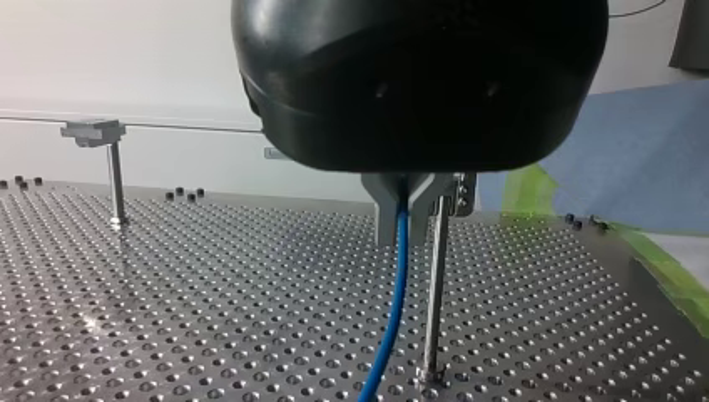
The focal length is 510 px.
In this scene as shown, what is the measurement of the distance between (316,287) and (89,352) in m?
0.17

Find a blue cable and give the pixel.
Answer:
(398, 293)

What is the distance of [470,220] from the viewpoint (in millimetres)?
636

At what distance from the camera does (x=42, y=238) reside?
512 millimetres

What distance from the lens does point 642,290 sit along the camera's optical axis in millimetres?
448

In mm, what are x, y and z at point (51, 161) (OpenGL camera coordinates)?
(-753, 134, -1241)

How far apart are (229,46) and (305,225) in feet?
3.13

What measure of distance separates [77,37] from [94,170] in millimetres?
437

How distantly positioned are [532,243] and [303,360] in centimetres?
33.3

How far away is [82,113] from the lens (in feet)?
4.10

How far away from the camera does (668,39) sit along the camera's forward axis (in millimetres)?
1177

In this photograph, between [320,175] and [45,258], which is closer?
[45,258]

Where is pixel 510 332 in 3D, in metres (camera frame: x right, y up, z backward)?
(0.109, -0.083, -0.368)

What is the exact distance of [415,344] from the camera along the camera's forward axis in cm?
34.6

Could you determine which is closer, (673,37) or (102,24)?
(673,37)

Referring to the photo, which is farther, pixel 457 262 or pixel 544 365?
pixel 457 262

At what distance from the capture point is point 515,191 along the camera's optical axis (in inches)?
26.75

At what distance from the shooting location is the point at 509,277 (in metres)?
0.47
